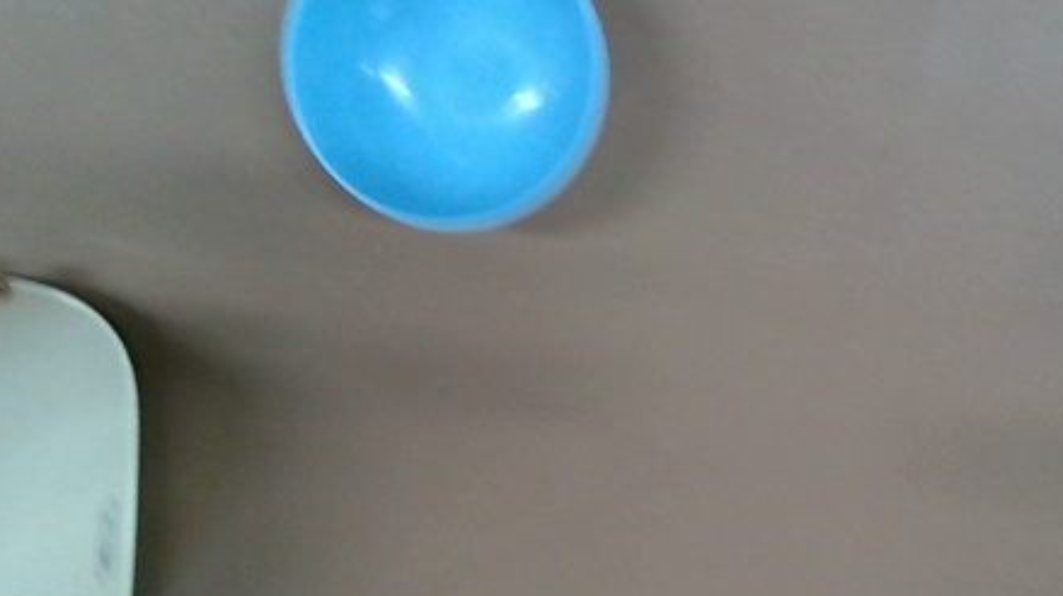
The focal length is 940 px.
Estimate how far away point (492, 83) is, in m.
0.441
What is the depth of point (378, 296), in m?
0.473
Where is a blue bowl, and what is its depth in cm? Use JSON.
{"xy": [444, 54], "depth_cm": 43.7}
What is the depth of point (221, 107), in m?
0.452
